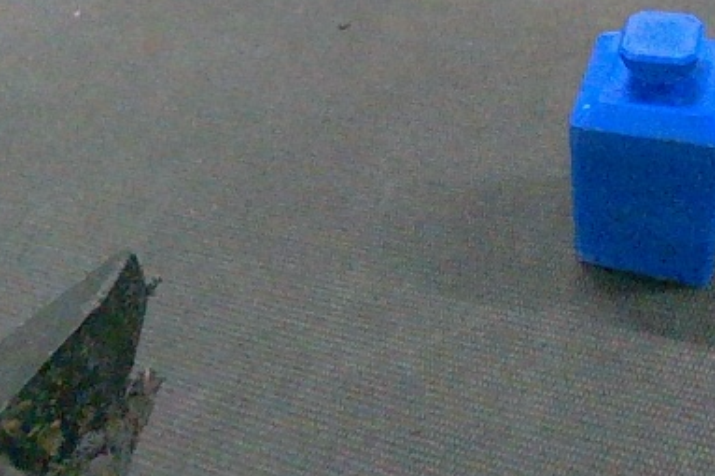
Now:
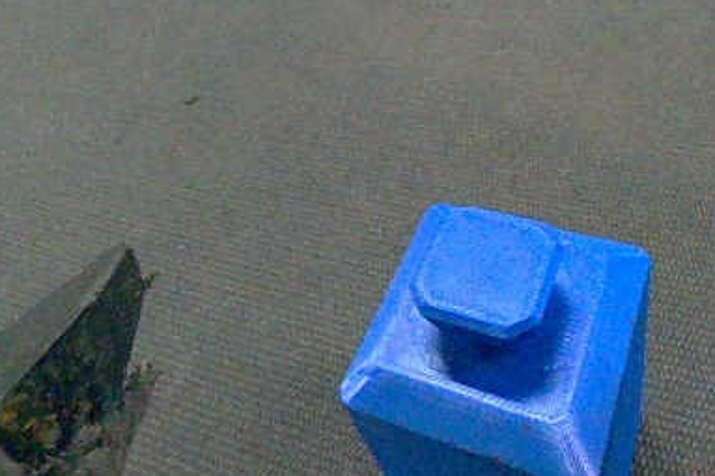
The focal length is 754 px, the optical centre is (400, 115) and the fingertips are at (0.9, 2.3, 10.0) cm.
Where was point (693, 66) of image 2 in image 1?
out of view
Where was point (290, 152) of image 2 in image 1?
[435, 57]
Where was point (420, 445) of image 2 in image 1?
[619, 149]
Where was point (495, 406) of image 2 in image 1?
[667, 111]
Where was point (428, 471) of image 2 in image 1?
[616, 177]
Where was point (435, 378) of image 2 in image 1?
[631, 103]
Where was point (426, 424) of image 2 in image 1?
[627, 127]
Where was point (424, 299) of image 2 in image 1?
[628, 52]
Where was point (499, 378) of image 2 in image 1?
[667, 101]
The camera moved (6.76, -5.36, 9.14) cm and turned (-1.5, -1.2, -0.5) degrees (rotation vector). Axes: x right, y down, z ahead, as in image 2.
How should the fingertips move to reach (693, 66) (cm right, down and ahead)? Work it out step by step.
Match in image 1: out of view, so can't triangulate
Estimated depth ~ 27.9 cm
Right of the camera = (x - centre x) * depth / focal length = (693 - 400) * 27.9 / 754 = 10.8 cm
Down from the camera = (y - centre y) * depth / focal length = (66 - 115) * 27.9 / 754 = -1.8 cm
From the fingertips = (right, down, depth) - fingertips = (10.8, -1.8, 27.9) - (0.9, 2.3, 10.0) = (9.9, -4.1, 17.9) cm
Between the fingers? no
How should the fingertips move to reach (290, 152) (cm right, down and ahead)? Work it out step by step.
Match in image 1: (435, 57)
Lens distortion: small
Without the rotation = (435, 57) rotated by (1.5, 1.2, 0.5) degrees = (452, 37)
Parallax in x = 452 - 290 = 162 px
Pixels from centre = 452 - 400 = 52 px
Depth = (focal length * move right - pixels from centre * move ahead) / parallax = (754 * 6.76 - 52 * 9.14) / 162 = (5097.04 - 475.28) / 162 = 4621.76 / 162 = 28.5 cm
Right of the camera = (x - centre x) * depth / focal length = (290 - 400) * 28.5 / 754 = -4.2 cm
Down from the camera = (y - centre y) * depth / focal length = (152 - 115) * 28.5 / 754 = 1.4 cm
From the fingertips = (right, down, depth) - fingertips = (-4.2, 1.4, 28.5) - (0.9, 2.3, 10.0) = (-5.1, -0.9, 18.5) cm
Between the fingers? no
